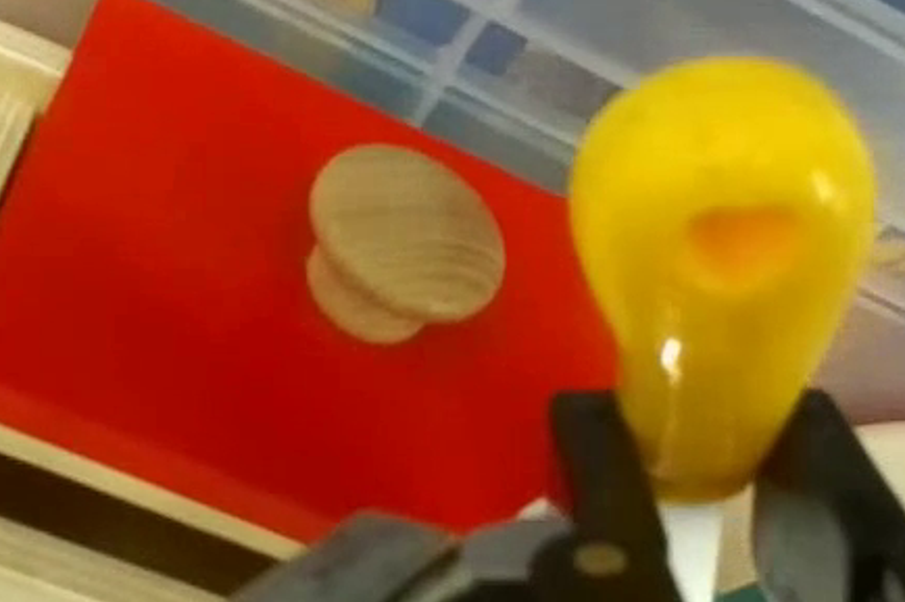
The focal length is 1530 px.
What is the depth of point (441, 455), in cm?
21.6
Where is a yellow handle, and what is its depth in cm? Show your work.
Pixel: (722, 176)
Endpoints: (602, 309), (872, 232)
Span in the image = √((872 − 602)² + (309 − 232)²) = 281 px
True span ≈ 2.7 cm
Depth = focal length × true span / span in the image = 1530 × 2.7 / 281 = 14.7 cm
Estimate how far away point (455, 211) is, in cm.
22.6
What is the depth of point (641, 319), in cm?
15.3
